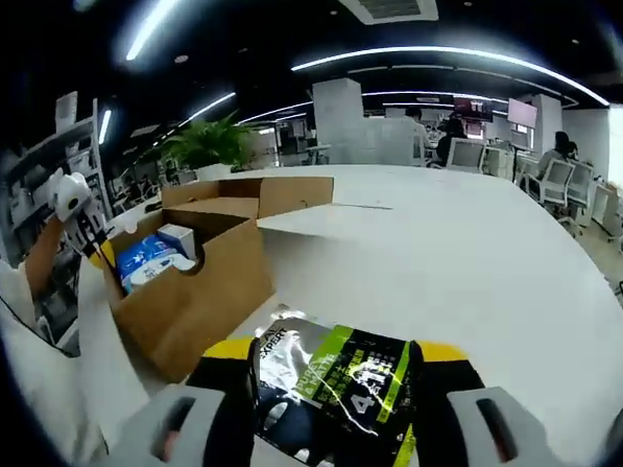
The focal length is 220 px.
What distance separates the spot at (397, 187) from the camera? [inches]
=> Around 22.5 in.
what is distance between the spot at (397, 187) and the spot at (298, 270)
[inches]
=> Around 16.8 in.
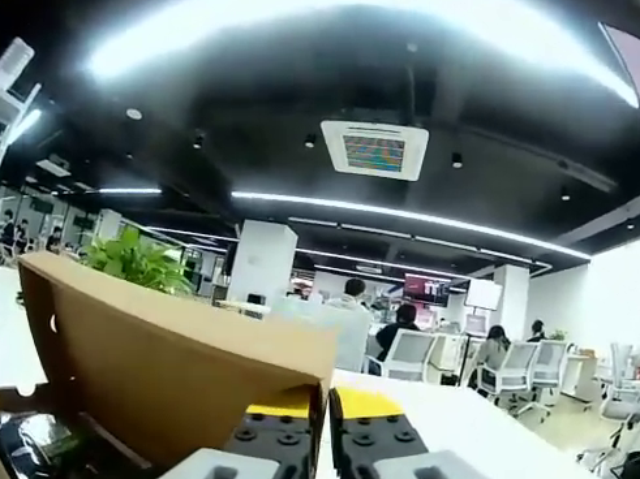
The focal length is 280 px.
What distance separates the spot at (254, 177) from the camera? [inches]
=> Around 149.2 in.
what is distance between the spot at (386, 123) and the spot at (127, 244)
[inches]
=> Around 87.7 in.
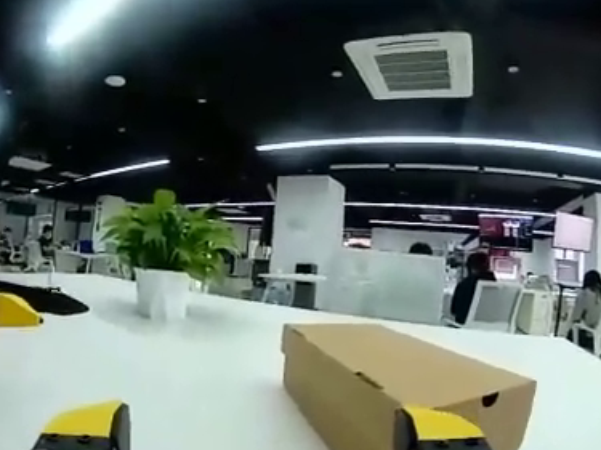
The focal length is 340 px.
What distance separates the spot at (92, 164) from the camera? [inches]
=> Around 187.8 in.
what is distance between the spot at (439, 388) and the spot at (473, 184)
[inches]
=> Around 223.7 in.
